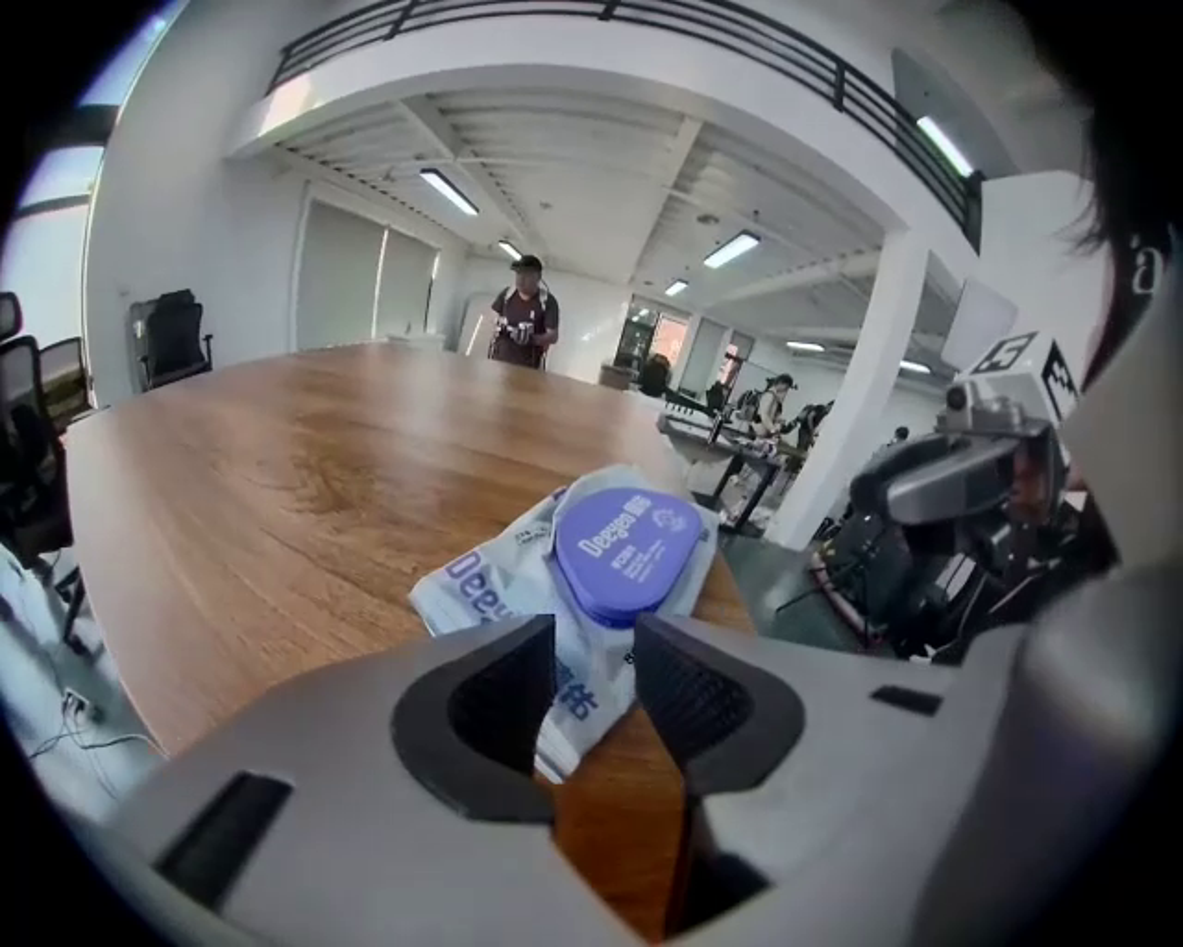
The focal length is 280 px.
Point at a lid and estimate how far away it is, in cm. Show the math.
Position in the image: (629, 546)
Edges: (560, 511), (676, 584)
Apparent size = √((676 − 560)² + (584 − 511)²) = 137 px
Actual size ≈ 8.0 cm
Depth = focal length × actual size ÷ apparent size = 280 × 8.0 ÷ 137 = 16.4 cm
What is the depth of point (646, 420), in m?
0.60
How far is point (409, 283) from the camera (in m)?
3.92
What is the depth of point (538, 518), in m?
0.17
